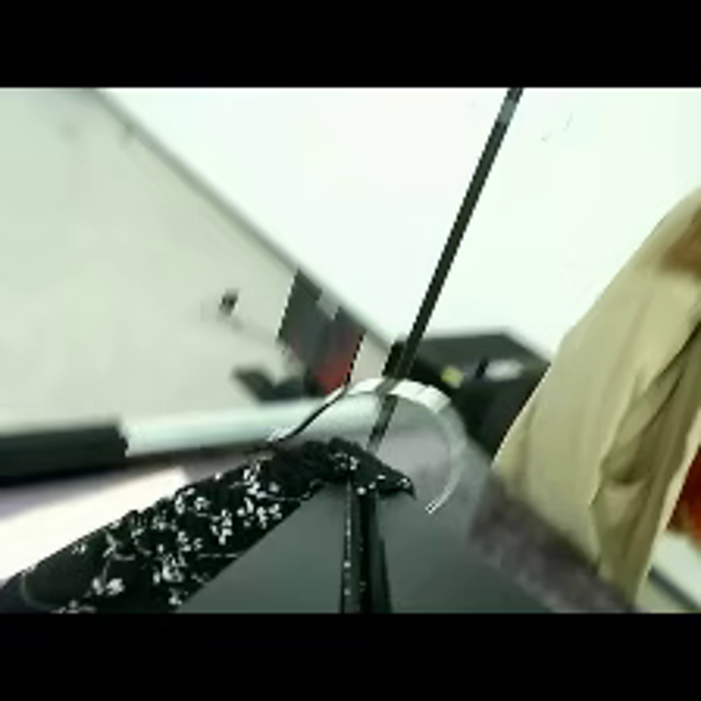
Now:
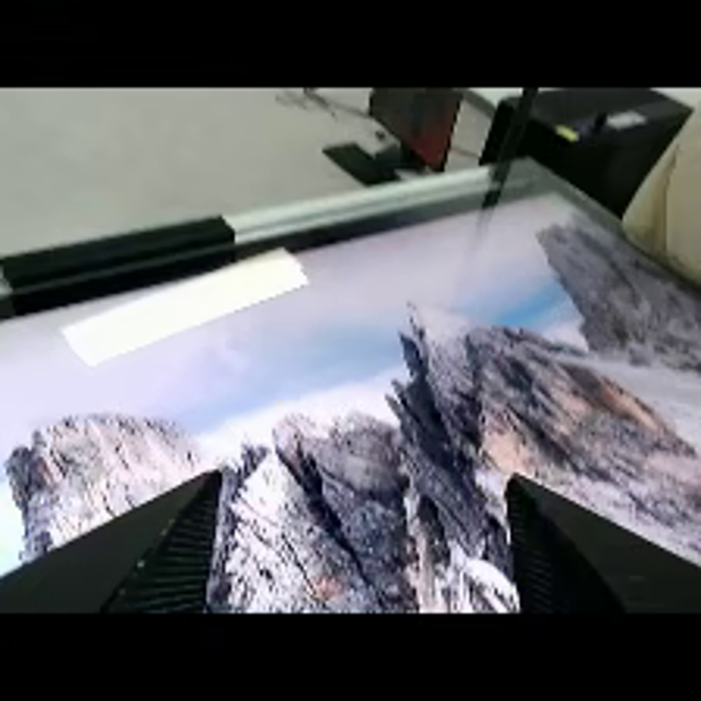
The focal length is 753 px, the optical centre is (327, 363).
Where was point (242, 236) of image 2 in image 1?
[137, 437]
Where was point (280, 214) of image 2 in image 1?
[176, 420]
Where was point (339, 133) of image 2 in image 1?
[249, 354]
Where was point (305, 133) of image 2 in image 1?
[216, 354]
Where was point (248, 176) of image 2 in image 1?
[156, 388]
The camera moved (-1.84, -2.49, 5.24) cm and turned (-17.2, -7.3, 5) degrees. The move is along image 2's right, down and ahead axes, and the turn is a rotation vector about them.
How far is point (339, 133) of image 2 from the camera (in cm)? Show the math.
In image 1: (249, 354)
Lens distortion: small
With the camera's turn undone = (249, 354) rotated by (17.2, 7.3, -5) degrees = (334, 124)
Disparity in y = 124 - 133 = -9 px, too small to triangulate
Estimated depth ≈ 212.2 cm
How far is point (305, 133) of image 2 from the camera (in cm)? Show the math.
In image 1: (216, 354)
Lens distortion: small
With the camera's turn undone = (216, 354) rotated by (17.2, 7.3, -5) degrees = (300, 127)
Disparity in y = 127 - 133 = -6 px, too small to triangulate
Estimated depth ≈ 208.8 cm
